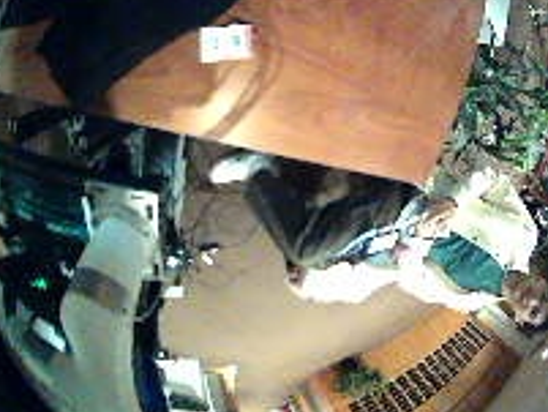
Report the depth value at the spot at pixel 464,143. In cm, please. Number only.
42.1
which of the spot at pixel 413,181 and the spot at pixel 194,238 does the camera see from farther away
spot at pixel 194,238
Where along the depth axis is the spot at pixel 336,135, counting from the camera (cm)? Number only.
25.0
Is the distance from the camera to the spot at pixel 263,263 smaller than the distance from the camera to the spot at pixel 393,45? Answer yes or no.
No.
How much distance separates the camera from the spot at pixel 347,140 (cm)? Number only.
25.7
